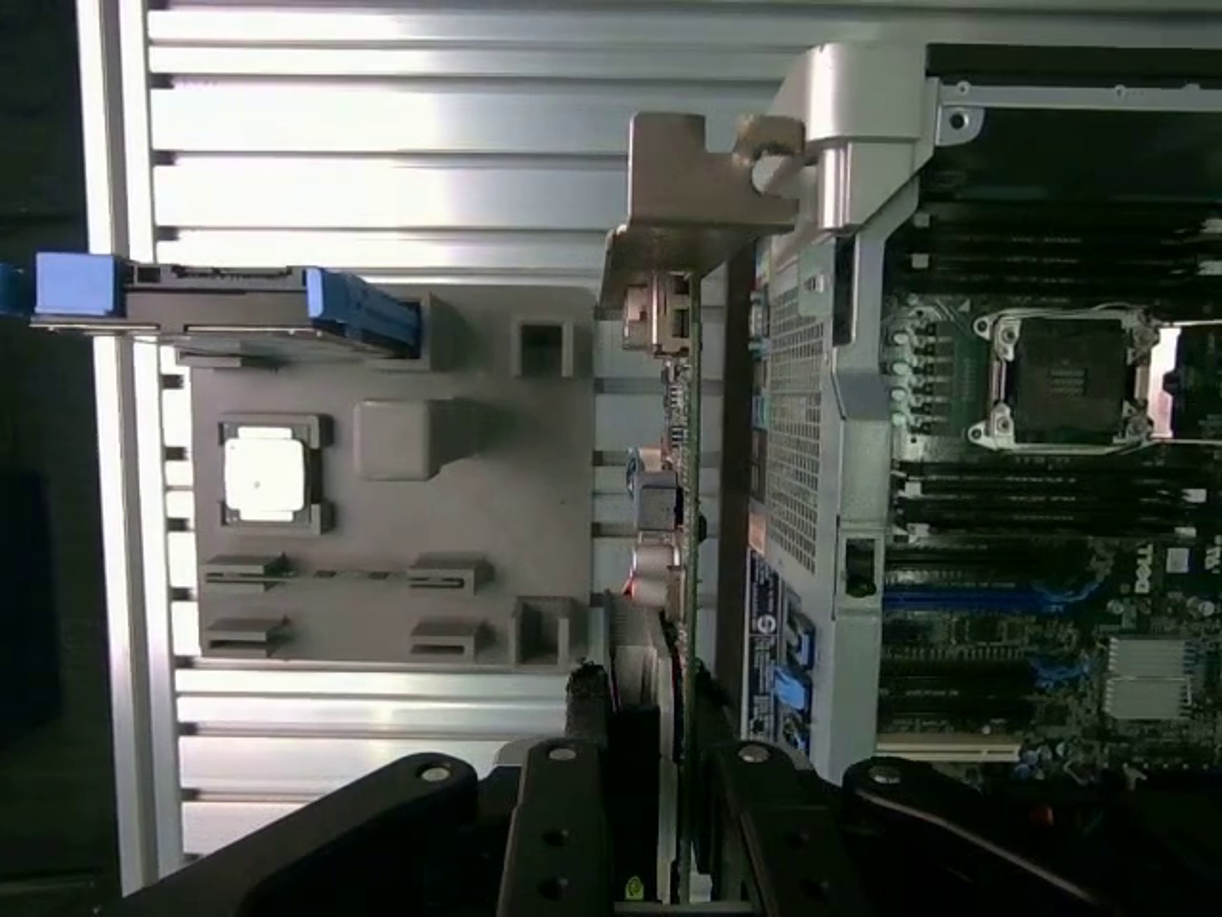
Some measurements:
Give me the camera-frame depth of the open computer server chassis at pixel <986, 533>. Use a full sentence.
Seen from the camera, the open computer server chassis at pixel <986, 533> lies at a depth of 40.0cm.
